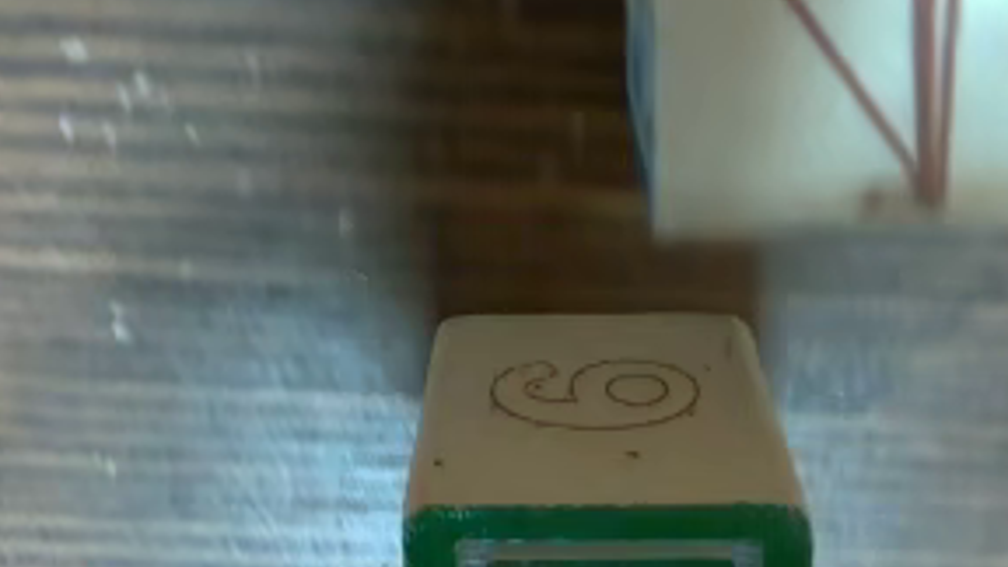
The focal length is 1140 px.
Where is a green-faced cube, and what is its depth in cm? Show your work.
Location: (607, 498)
Opposite edges: (407, 560), (806, 560)
Apparent size = 806 - 407 = 399 px
Real size ≈ 2.9 cm
Distance = focal length × real size / apparent size = 1140 × 2.9 / 399 = 8.3 cm
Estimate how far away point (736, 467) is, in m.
0.087
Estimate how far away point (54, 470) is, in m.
0.117
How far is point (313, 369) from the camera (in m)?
0.112
